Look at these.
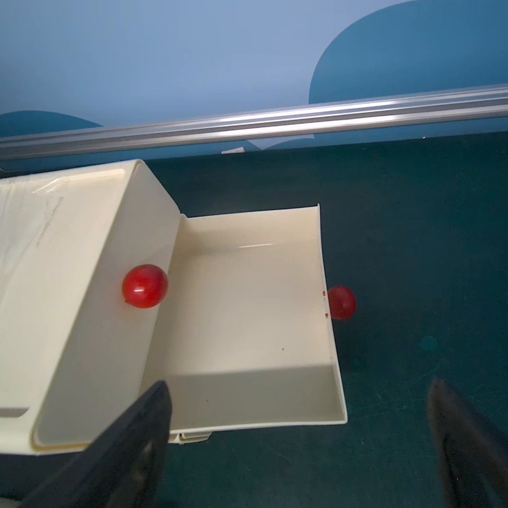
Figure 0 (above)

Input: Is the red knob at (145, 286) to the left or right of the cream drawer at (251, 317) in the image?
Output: Left.
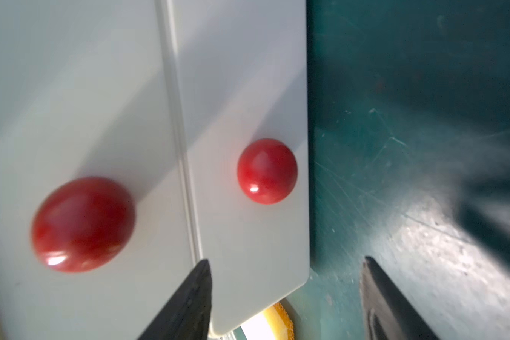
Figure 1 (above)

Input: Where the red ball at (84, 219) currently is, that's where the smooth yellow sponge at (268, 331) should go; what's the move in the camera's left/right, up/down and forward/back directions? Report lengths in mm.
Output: 57 mm to the left; 133 mm up; 134 mm back.
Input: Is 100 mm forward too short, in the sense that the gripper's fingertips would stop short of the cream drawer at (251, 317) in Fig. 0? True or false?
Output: True.
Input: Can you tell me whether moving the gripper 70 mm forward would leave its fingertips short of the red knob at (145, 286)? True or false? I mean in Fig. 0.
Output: True.
